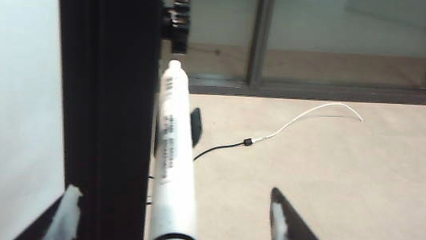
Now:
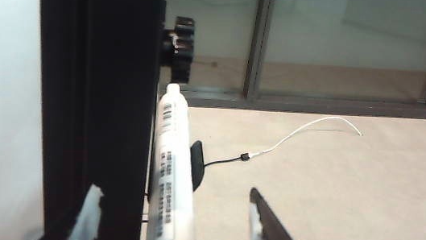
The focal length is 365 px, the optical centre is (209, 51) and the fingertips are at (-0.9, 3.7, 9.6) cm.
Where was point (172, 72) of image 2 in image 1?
[172, 44]
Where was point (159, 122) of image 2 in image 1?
[161, 93]
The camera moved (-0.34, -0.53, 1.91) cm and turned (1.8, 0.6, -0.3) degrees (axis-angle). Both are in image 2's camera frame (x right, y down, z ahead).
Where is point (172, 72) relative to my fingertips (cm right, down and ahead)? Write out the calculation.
Same point in image 1: (172, 44)
Lens distortion: small
With the camera's turn undone = (172, 44) rotated by (-1.8, -0.6, 0.3) degrees = (168, 55)
Parallax in y = 55 - 72 = -17 px
Pixels from centre = 55 - 51 = 4 px
Depth = (focal length * move down - pixels from centre * move ahead) / parallax = (365 * (-0.53) - 4 * 1.91) / (-17) = (-193.45 - 7.64) / (-17) = -201.09 / (-17) = 11.8 cm
Right of the camera = (x - centre x) * depth / focal length = (172 - 209) * 11.8 / 365 = -1.2 cm
Down from the camera = (y - centre y) * depth / focal length = (72 - 51) * 11.8 / 365 = 0.7 cm
Offset = (right, down, depth) - fingertips = (-1.2, 0.7, 11.8) - (-0.9, 3.7, 9.6) = (-0.3, -3.0, 2.2) cm
Between the fingers? no
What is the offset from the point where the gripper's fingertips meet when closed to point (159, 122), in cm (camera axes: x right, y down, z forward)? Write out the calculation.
Same point in image 1: (161, 93)
Lens distortion: small
With the camera's turn undone = (161, 93) rotated by (-1.8, -0.6, 0.3) degrees = (157, 104)
Parallax in y = 104 - 122 = -18 px
Pixels from centre = 104 - 51 = 53 px
Depth = (focal length * move down - pixels from centre * move ahead) / parallax = (365 * (-0.53) - 53 * 1.91) / (-18) = (-193.45 - 101.23) / (-18) = -294.68 / (-18) = 16.4 cm
Right of the camera = (x - centre x) * depth / focal length = (159 - 209) * 16.4 / 365 = -2.2 cm
Down from the camera = (y - centre y) * depth / focal length = (122 - 51) * 16.4 / 365 = 3.2 cm
Offset = (right, down, depth) - fingertips = (-2.2, 3.2, 16.4) - (-0.9, 3.7, 9.6) = (-1.3, -0.5, 6.8) cm
Between the fingers? no
